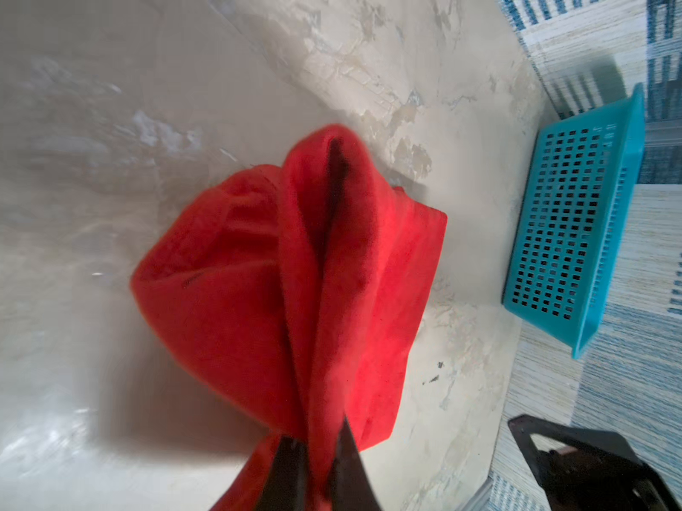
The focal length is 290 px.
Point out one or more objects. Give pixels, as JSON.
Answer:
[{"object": "red t-shirt", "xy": [232, 288]}]

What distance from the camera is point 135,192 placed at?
0.121 metres

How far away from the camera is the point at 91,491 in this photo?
13.0 centimetres

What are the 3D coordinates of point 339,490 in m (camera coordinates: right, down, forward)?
(-0.001, 0.046, 0.062)

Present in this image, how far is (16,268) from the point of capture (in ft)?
0.323

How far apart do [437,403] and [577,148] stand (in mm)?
389

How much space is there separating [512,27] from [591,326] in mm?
511

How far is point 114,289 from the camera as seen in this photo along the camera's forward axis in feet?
0.400

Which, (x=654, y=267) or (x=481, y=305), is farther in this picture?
(x=654, y=267)

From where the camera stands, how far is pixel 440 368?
0.388m

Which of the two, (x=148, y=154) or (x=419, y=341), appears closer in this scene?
(x=148, y=154)

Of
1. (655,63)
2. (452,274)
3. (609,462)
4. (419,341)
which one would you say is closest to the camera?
(609,462)

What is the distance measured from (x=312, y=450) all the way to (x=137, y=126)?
0.445 ft

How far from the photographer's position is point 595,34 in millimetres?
387

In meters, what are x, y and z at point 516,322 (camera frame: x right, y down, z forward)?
(0.339, 0.122, 0.599)

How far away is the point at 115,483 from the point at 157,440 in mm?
24

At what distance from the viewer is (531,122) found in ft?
1.504

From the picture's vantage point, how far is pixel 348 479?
0.212 feet
